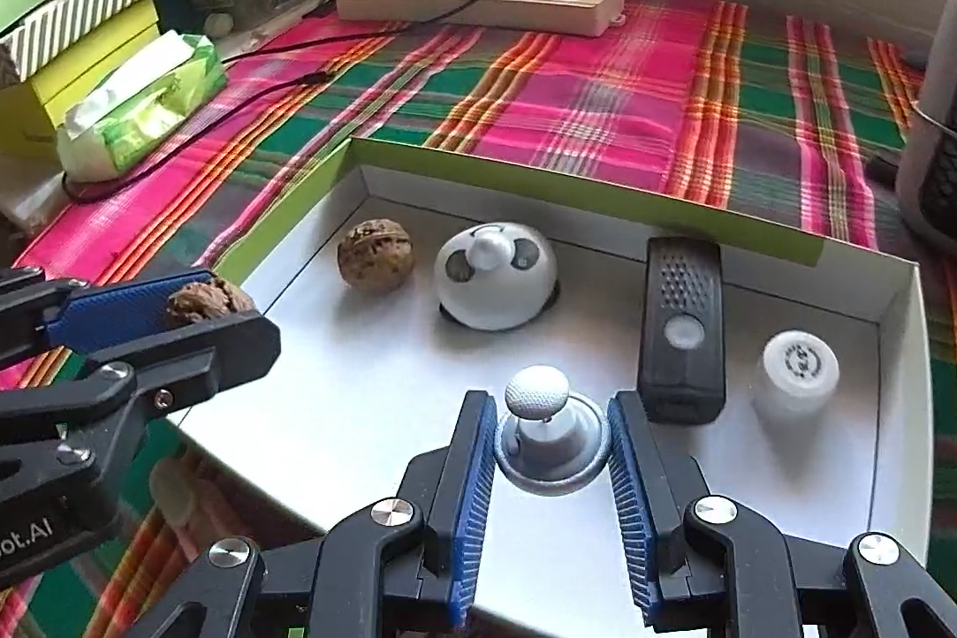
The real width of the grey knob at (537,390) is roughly 1.2 centimetres.
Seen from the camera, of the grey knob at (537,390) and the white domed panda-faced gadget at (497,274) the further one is the white domed panda-faced gadget.
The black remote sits 15.8 centimetres from the camera.
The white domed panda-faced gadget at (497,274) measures 4.4 centimetres across.
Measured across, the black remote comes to 2.5 centimetres.
